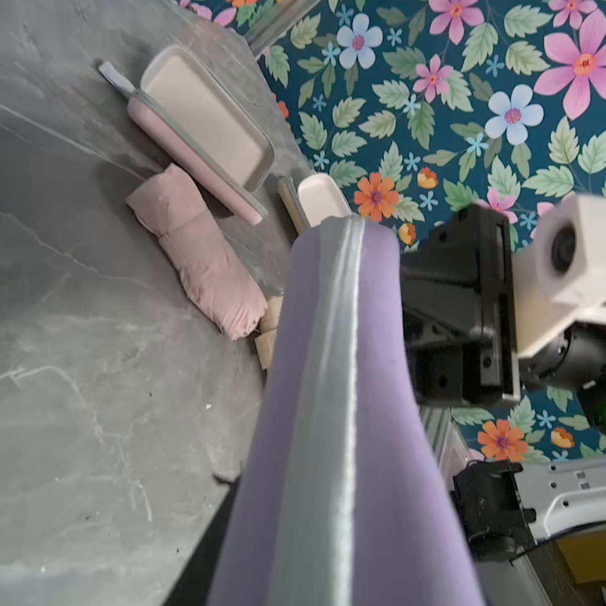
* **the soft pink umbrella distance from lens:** 372 mm
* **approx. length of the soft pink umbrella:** 156 mm
